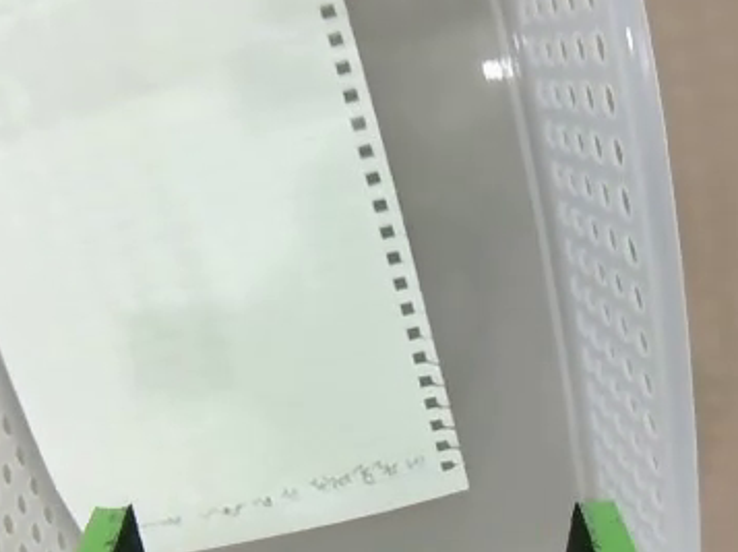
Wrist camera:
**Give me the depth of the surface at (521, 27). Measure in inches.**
8.3

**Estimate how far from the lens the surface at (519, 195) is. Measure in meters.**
0.229

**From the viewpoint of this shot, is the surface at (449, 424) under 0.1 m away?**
No.

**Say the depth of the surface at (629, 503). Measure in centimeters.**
22.0

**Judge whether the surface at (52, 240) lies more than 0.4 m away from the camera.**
No.

